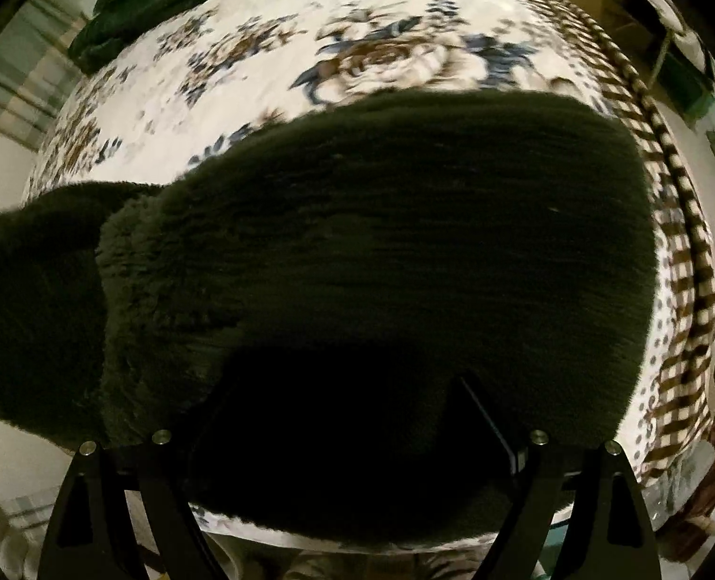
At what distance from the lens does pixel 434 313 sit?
10.5 centimetres

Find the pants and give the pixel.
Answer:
(375,260)

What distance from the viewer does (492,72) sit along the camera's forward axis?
0.249 metres

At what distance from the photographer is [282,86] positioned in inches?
12.06

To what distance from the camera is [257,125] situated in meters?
0.304

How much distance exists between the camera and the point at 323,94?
0.290 meters

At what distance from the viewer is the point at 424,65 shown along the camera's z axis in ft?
0.881

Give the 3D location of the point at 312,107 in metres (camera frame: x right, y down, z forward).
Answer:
(-0.051, -0.217, 0.290)

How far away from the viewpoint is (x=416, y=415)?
0.333 feet

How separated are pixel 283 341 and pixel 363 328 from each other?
32 millimetres

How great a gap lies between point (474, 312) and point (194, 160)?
0.390m

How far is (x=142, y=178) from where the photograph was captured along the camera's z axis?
1.138 feet

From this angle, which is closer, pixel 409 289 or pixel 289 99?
pixel 409 289

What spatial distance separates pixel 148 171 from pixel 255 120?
209 mm

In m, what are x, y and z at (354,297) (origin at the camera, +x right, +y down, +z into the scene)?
(-0.001, 0.003, 0.108)

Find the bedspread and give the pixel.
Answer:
(375, 61)

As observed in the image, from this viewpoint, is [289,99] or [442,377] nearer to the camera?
[442,377]

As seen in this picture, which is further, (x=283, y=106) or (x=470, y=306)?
(x=283, y=106)

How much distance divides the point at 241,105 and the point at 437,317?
0.388 metres
